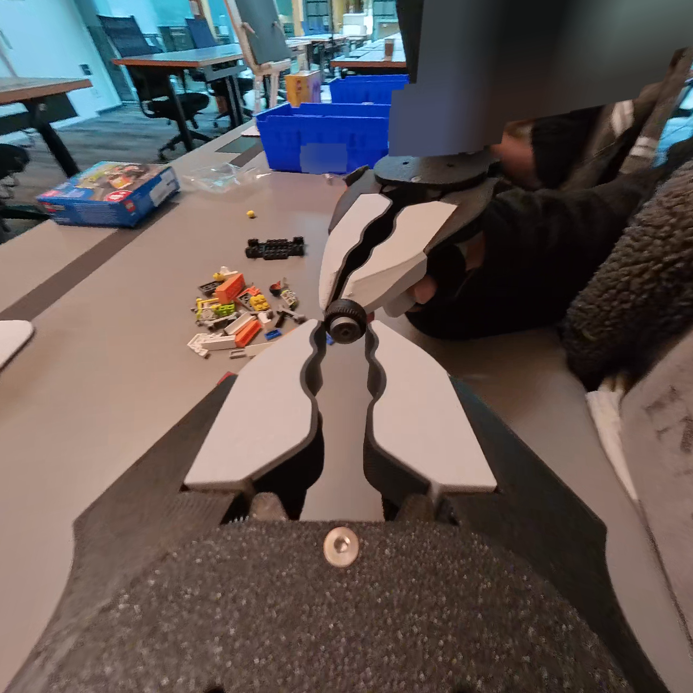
What depth does the camera see the spot at pixel (x=283, y=393) at? Measure in centimetres. Write numbers in words.
Nine centimetres.
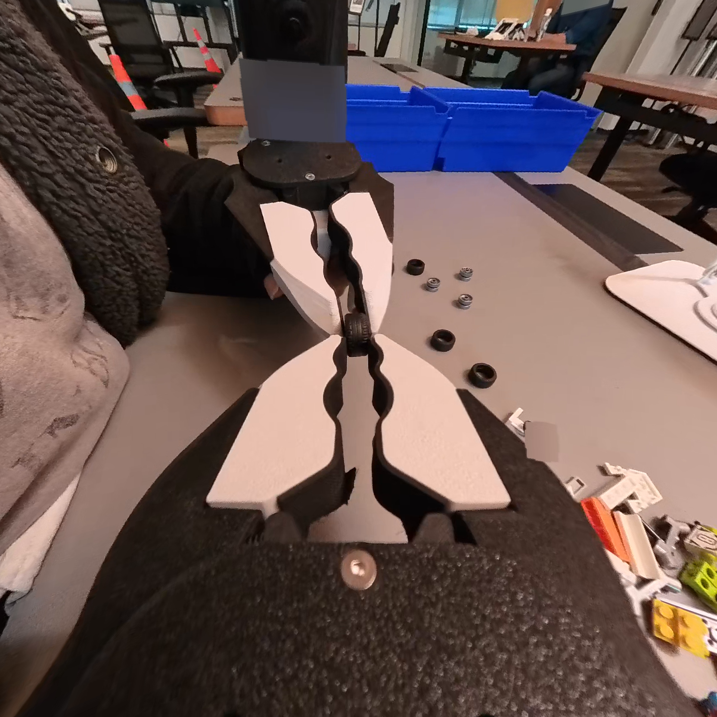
What depth does the camera see the spot at pixel (x=36, y=503) at? Measure in centimetres. Write numbers in words.
Sixteen centimetres.
